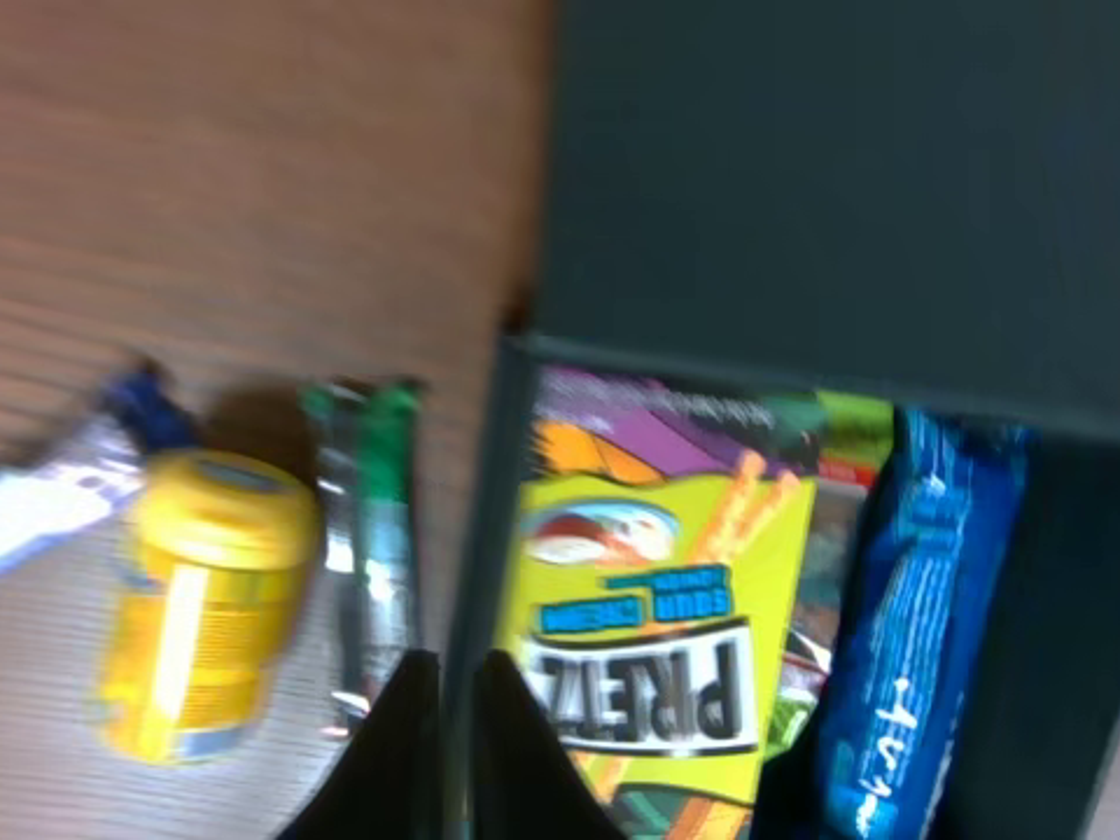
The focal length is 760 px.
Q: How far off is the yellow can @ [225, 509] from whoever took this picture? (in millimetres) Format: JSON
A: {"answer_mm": 229}
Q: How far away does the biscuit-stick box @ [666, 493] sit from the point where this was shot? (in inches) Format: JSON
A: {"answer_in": 8.0}
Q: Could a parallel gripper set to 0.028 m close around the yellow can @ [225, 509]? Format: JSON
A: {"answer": false}
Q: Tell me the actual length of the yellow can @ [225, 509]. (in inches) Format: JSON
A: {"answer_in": 3.9}
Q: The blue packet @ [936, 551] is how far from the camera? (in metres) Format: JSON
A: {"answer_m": 0.254}
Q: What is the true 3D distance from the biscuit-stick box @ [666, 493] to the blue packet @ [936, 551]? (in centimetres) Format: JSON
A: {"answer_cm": 12.0}
